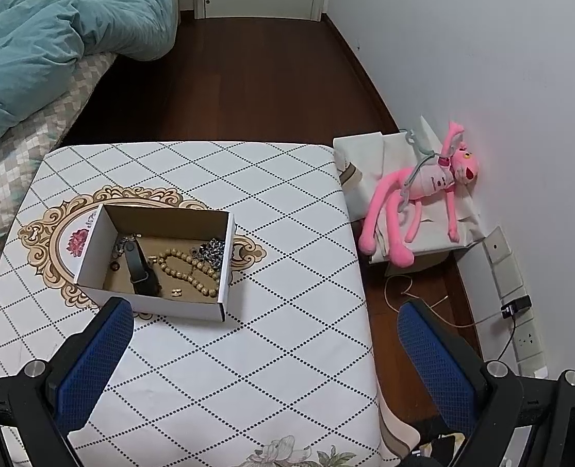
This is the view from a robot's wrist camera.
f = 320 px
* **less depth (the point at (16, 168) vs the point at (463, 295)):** The point at (16, 168)
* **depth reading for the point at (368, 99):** 1472mm
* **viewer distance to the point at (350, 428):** 329mm
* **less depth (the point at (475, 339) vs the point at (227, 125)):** The point at (475, 339)
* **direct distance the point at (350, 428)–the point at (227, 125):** 1185mm
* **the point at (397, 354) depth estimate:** 833mm
